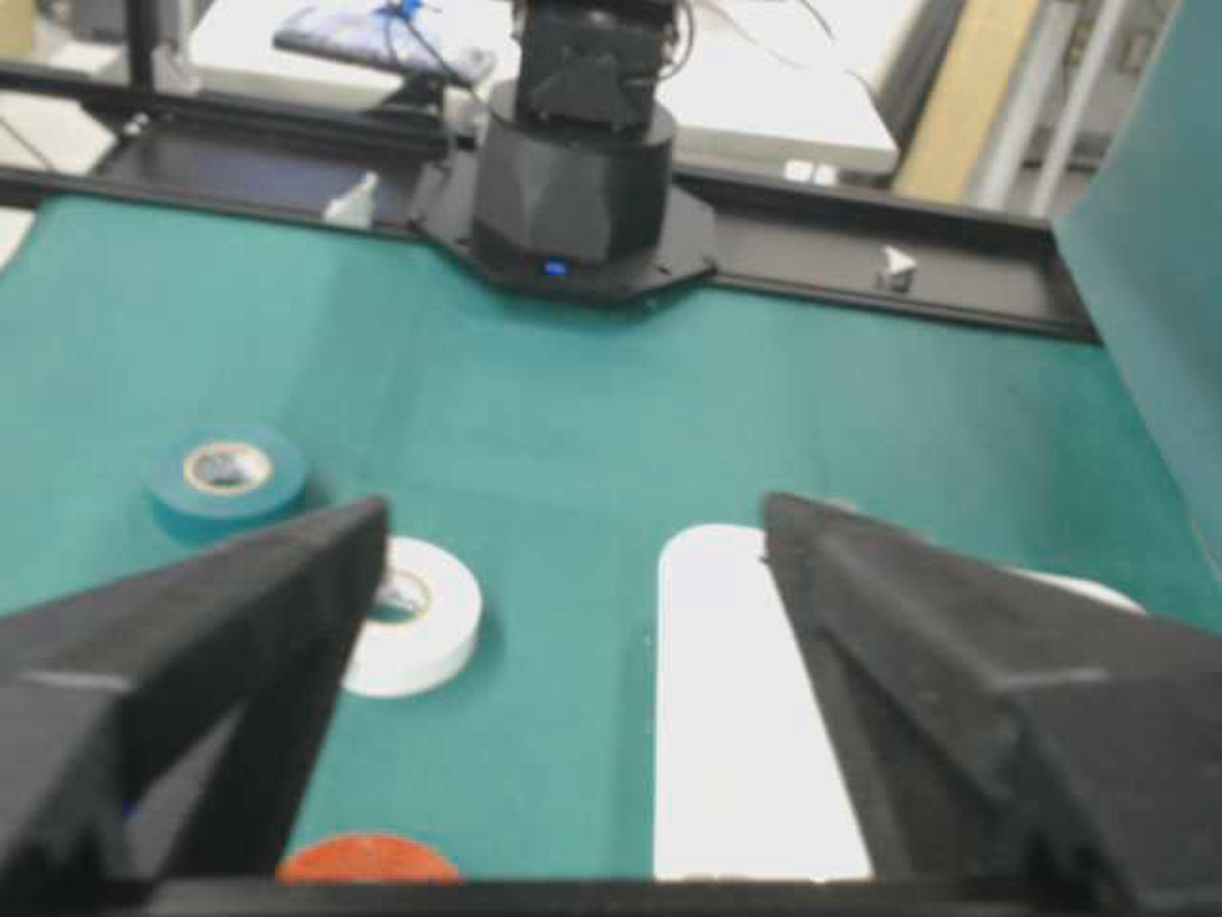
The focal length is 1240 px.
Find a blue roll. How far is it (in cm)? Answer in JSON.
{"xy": [222, 482], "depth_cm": 56.3}
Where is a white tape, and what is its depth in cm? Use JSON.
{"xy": [405, 658], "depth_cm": 48.1}
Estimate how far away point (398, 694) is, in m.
0.488
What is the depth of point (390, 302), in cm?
73.2
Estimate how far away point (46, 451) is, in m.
0.570
